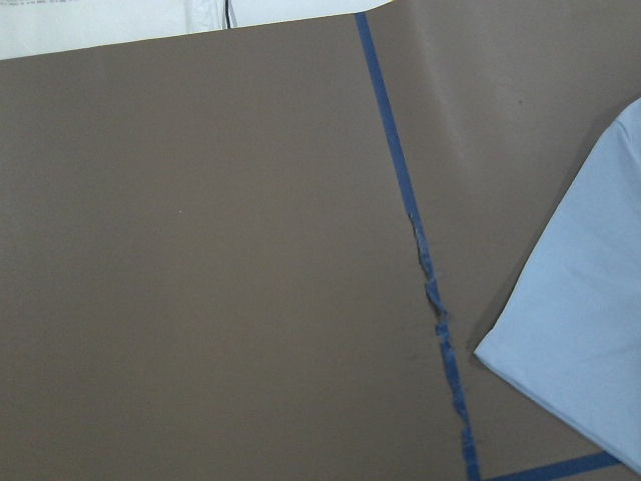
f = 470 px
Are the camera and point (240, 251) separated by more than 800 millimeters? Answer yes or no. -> No
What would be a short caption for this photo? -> Pale blue cloth on a taped brown surface
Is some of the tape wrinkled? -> Yes, part of the long tape line is wrinkled and uneven.
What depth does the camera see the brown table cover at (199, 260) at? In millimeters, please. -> Roughly 357 millimeters
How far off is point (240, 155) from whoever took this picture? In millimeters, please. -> Roughly 383 millimeters
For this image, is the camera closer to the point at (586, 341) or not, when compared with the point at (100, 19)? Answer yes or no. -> Yes
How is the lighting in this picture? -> The lighting is soft and somewhat dim, with a gentle shadow on the surface.
